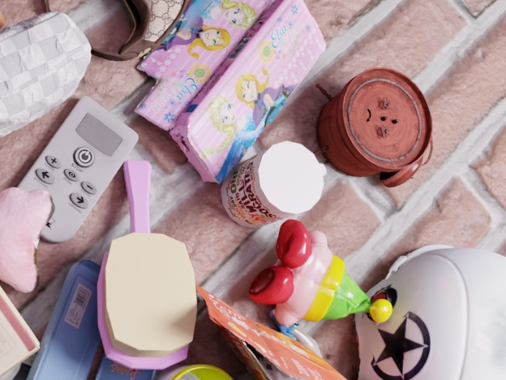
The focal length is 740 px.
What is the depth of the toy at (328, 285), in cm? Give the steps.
Edges: (283, 222), (381, 323)
Actual size: about 15.0 cm
Size in pixels = sqrt((381 - 283)^2 + (323 - 222)^2) = 141 px
Depth = focal length * actual size / size in pixels = 740 * 15.0 / 141 = 78.7 cm
